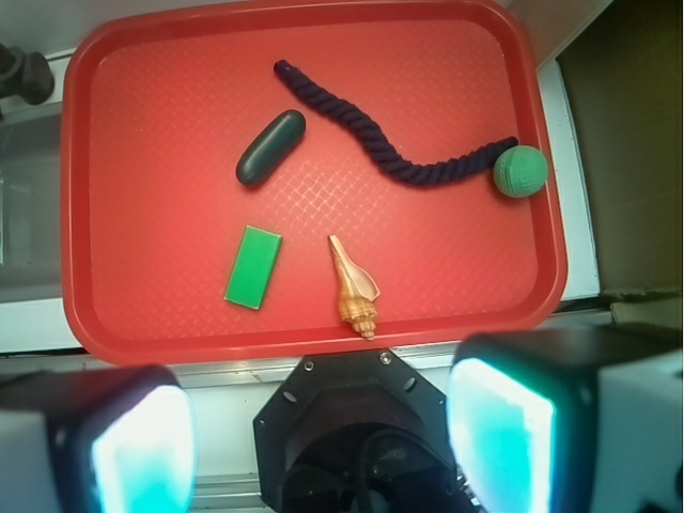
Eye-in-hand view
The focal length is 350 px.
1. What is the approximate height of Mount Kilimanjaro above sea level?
Mount Kilimanjaro rises approximately 5,895 metres above sea level.
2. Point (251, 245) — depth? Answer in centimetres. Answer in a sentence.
The image puts point (251, 245) at a depth of 26.2 cm.
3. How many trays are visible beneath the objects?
One tray
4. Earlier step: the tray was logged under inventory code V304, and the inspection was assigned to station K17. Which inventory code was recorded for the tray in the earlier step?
The tray was logged under inventory code V304.
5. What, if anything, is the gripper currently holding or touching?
The gripper does not appear to be holding or touching anything.
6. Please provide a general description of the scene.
A red tray with a raised rim holds a dark twisted rope, a green textured ball, a dark rounded capsule-shaped object, a bright green rectangular block and a tan spiral shell. Parts of the gripper, with two glowing bluish-white areas, appear along the lower edge of the image.
